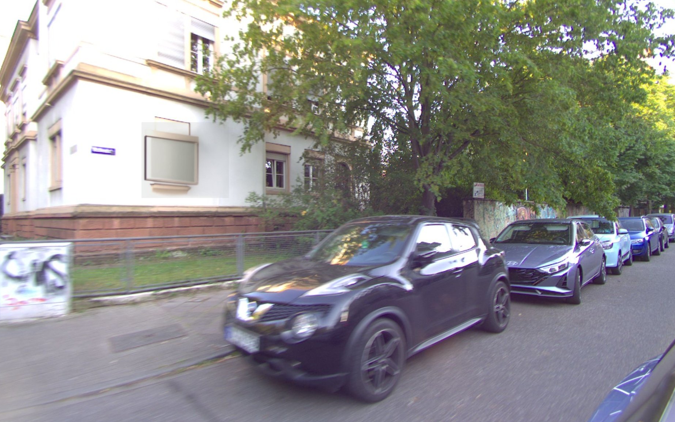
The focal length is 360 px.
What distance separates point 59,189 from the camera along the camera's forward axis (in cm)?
1116

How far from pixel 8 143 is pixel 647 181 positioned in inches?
1589

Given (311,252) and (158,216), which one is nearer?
(311,252)

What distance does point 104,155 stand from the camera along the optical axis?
9.71 metres

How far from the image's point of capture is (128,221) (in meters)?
10.0

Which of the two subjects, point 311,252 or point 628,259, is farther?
point 628,259

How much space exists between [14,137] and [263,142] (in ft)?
52.6

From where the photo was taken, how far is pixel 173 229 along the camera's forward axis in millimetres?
10954

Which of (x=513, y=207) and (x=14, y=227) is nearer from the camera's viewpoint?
(x=513, y=207)

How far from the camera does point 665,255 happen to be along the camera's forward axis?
13248 mm

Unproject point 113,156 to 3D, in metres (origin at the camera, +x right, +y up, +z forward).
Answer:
(-6.14, 1.43, 9.87)

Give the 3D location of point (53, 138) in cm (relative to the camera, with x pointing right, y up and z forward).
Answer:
(-956, 236, 1207)

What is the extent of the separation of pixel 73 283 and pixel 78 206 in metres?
3.51

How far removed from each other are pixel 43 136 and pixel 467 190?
1614 centimetres

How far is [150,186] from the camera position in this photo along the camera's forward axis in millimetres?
10568

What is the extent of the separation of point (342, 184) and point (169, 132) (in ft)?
21.3

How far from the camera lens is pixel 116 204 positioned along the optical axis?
389 inches

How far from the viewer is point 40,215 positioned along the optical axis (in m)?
12.2

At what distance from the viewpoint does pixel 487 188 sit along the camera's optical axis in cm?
1521

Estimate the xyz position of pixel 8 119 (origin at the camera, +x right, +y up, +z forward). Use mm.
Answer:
(-20213, 5432, 22001)

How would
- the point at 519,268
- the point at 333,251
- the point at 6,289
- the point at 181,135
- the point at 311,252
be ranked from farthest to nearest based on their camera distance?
the point at 181,135, the point at 519,268, the point at 6,289, the point at 311,252, the point at 333,251

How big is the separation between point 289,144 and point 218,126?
367 centimetres

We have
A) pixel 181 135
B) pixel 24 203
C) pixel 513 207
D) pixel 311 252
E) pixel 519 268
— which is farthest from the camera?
pixel 24 203
